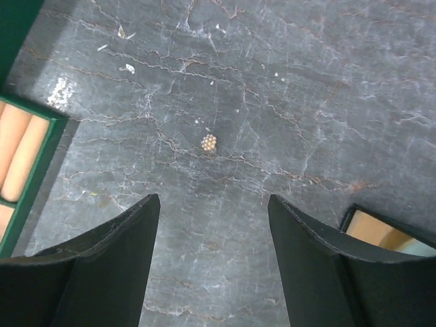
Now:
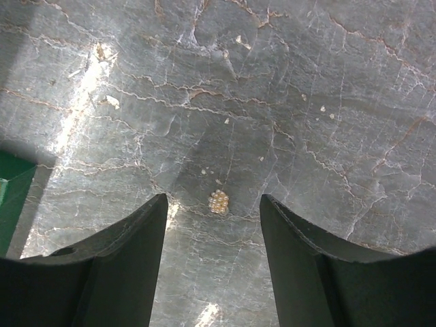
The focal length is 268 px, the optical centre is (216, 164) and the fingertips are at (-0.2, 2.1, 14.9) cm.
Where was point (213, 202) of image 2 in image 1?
[205, 142]
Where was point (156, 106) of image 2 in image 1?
[161, 72]
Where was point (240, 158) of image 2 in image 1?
[222, 110]
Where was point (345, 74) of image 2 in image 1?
[288, 51]
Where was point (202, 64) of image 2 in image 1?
[193, 42]
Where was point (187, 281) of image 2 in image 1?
[186, 216]
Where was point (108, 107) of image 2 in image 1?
[126, 72]
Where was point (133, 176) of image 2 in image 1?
[144, 125]
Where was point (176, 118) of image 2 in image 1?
[176, 80]
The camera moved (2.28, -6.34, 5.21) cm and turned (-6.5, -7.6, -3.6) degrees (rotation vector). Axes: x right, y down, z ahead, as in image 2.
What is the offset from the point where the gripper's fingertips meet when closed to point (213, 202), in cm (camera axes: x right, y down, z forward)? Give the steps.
In image 1: (205, 142)
Lens distortion: small
Corrected for the turn = (205, 142) rotated by (6.5, 7.6, 3.6) degrees = (243, 111)
Disparity in y = 111 - 202 = -91 px
Pixels from centre = 111 - 164 = -53 px
Depth = (focal length × move down - pixels from centre × move ahead) / disparity = (268 × (-6.34) - (-53) × 5.21) / (-91) = (-1699.12 - (-276.13)) / (-91) = -1422.99 / (-91) = 15.6 cm
Right of the camera = (x - centre x) × depth / focal length = (213 - 216) × 15.6 / 268 = -0.2 cm
Down from the camera = (y - centre y) × depth / focal length = (202 - 164) × 15.6 / 268 = 2.2 cm
Offset = (right, down, depth) - fingertips = (-0.2, 2.2, 15.6) - (-0.2, 2.1, 14.9) = (0.0, 0.1, 0.7) cm
Would closing now pinch that exact spot? yes
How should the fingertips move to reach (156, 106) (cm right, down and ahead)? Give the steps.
In image 1: (161, 72)
Lens distortion: small
Corrected for the turn = (161, 72) rotated by (6.5, 7.6, 3.6) degrees = (203, 36)
Disparity in y = 36 - 106 = -70 px
Pixels from centre = 36 - 164 = -128 px
Depth = (focal length × move down - pixels from centre × move ahead) / disparity = (268 × (-6.34) - (-128) × 5.21) / (-70) = (-1699.12 - (-666.88)) / (-70) = -1032.24 / (-70) = 14.7 cm
Right of the camera = (x - centre x) × depth / focal length = (156 - 216) × 14.7 / 268 = -3.3 cm
Down from the camera = (y - centre y) × depth / focal length = (106 - 164) × 14.7 / 268 = -3.2 cm
Offset = (right, down, depth) - fingertips = (-3.3, -3.2, 14.7) - (-0.2, 2.1, 14.9) = (-3.1, -5.3, -0.2) cm
Would closing now pinch that exact spot? no
